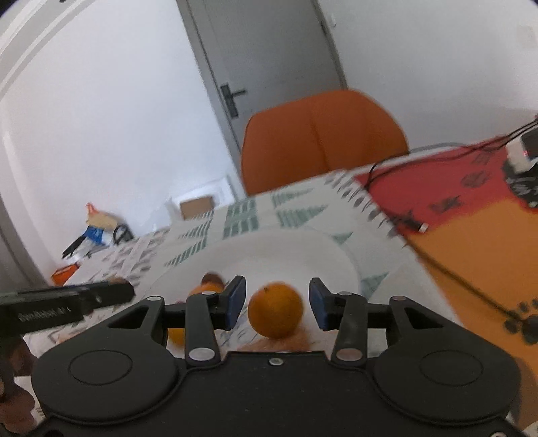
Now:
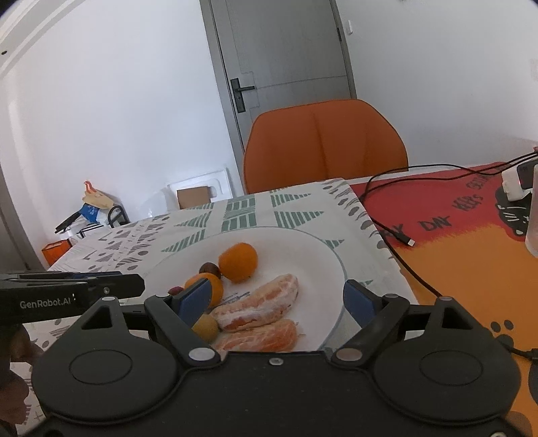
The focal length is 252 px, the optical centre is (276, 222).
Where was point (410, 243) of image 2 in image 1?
[423, 228]
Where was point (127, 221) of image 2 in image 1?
[131, 238]
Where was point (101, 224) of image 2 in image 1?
[107, 245]
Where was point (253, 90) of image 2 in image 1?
[244, 94]
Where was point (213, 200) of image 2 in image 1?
[215, 208]
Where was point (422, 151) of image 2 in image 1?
[421, 134]
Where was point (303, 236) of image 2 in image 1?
[307, 234]
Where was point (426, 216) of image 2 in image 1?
[435, 199]
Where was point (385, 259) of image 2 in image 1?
[398, 249]
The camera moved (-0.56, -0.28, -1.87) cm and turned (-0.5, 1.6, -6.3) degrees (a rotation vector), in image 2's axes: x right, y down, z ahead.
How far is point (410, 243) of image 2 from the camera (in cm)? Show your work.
Same point in image 1: (423, 228)
Lens distortion: too large to triangulate
Depth by eye ≈ 27.1 cm
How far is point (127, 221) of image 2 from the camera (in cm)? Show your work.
Same point in image 1: (131, 238)
Lens distortion: too large to triangulate
Depth by eye ≈ 181.1 cm
